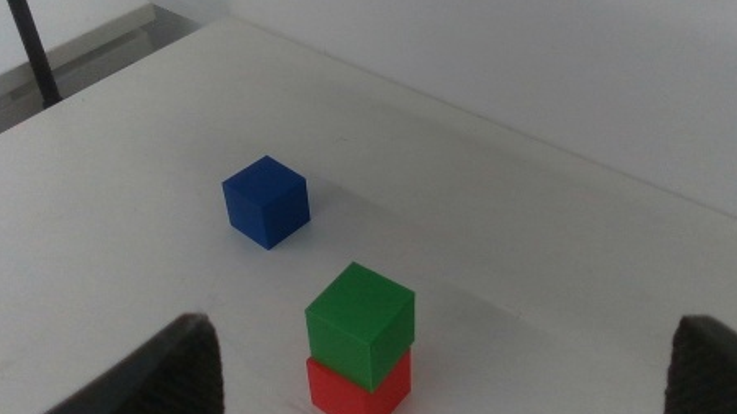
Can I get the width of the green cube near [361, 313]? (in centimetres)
About 6.8 cm, judging by the image.
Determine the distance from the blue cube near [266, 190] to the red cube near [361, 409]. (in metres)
I get 0.207 m.
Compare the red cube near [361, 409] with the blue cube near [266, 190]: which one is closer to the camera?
The red cube is in front.
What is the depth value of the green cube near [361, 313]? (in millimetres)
Its depth is about 448 mm.
